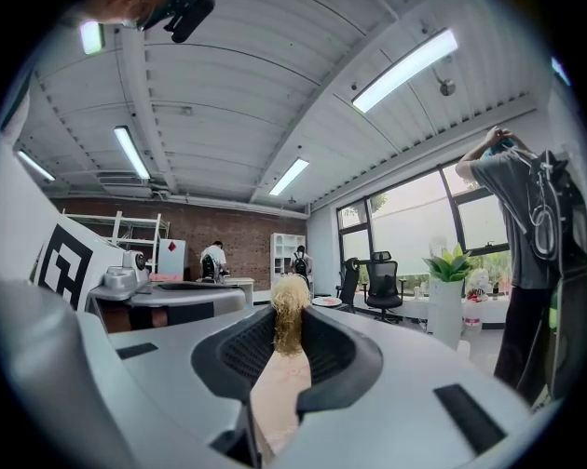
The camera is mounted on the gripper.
Need to know the nearer one: the spot at (277, 268) or the spot at (283, 107). Answer in a sentence.
Of the spot at (283, 107) and the spot at (277, 268), the one nearer the lens is the spot at (283, 107).
Need to know the nearer one: the spot at (330, 236) or the spot at (218, 247). Answer in a sentence.
Of the spot at (218, 247) and the spot at (330, 236), the one nearer the lens is the spot at (218, 247).
Need to know the nearer one: the spot at (171, 175) or the spot at (179, 194). Answer in a sentence.
Of the spot at (179, 194) and the spot at (171, 175), the one nearer the lens is the spot at (171, 175).
